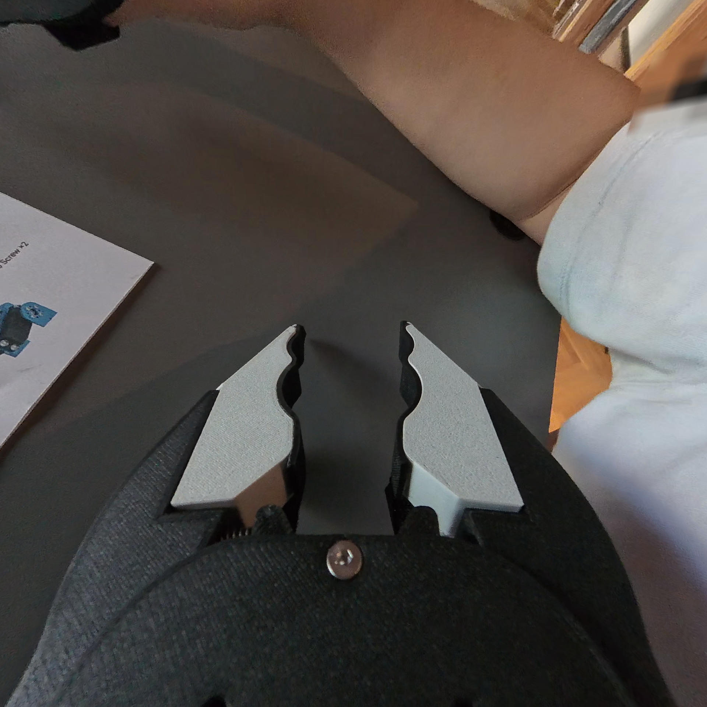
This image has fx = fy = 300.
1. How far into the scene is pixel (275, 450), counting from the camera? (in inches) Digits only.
2.9
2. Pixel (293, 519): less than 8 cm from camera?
No.
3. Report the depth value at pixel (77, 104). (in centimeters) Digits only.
16.3
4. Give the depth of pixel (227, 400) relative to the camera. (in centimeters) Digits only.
8.9
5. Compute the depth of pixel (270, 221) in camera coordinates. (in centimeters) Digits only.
17.7
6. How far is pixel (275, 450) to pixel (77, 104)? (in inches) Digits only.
8.9
